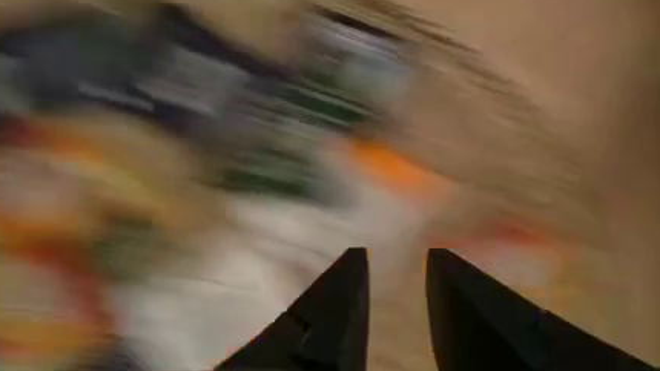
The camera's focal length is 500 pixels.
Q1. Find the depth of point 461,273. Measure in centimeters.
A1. The camera is 8.9 centimeters from point 461,273.

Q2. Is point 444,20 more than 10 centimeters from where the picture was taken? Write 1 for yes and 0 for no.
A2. 1

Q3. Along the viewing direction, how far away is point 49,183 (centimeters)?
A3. Depth: 24.2 centimeters.

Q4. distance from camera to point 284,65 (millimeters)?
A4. 277 millimeters.

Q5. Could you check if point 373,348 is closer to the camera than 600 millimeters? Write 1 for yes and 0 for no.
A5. 1

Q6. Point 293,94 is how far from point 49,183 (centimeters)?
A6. ~12.7 centimeters

